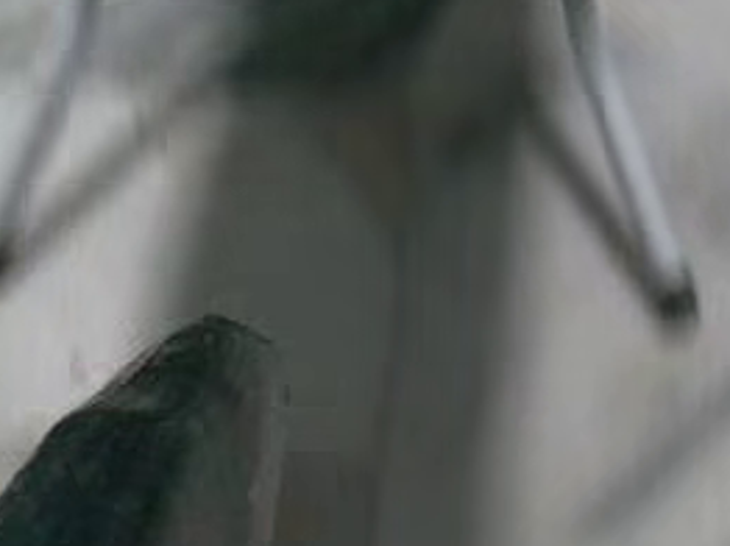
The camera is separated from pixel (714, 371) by 30 inches.
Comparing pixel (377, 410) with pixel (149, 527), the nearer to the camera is pixel (149, 527).
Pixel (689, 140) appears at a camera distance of 33 inches.
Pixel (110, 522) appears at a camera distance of 3 inches.
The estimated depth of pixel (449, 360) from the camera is 31 inches.
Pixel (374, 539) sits 29 inches from the camera.
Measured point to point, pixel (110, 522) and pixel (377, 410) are 28 inches apart.
